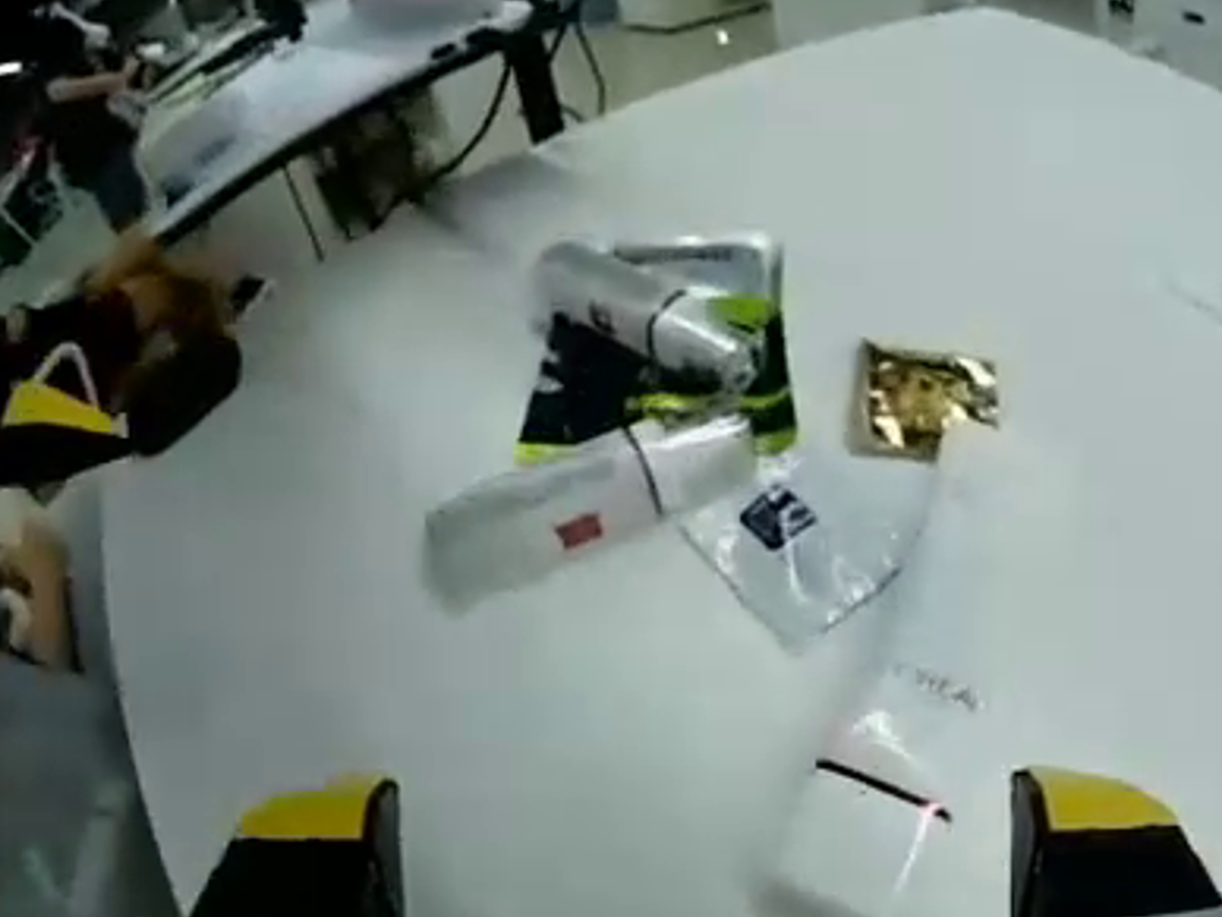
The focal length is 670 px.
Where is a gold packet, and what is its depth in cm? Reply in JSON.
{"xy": [914, 395], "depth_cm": 27.4}
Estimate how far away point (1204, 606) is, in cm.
20.1
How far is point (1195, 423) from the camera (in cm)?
25.3
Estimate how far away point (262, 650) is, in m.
0.233
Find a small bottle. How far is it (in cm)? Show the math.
Pixel: (543, 518)
Edges: (428, 563), (747, 435)
Span in the image = √((747 - 428)² + (563 - 435)²) = 344 px
Actual span ≈ 12.6 cm
Distance from the camera = focal length × actual span / span in the image = 670 × 12.6 / 344 = 24.5 cm
